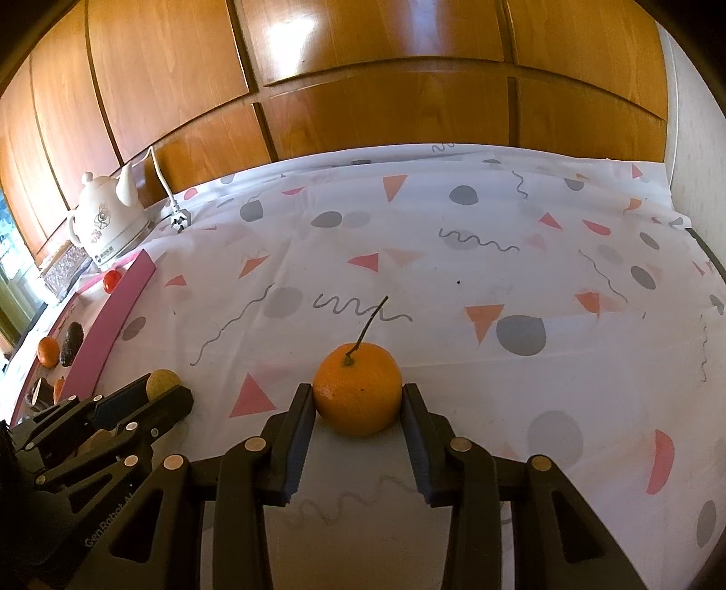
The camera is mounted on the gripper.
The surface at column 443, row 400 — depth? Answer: About 12.0cm from the camera.
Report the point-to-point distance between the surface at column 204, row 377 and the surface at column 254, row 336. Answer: Close to 4.2cm.
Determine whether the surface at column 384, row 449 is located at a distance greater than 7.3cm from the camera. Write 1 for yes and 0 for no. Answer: 1
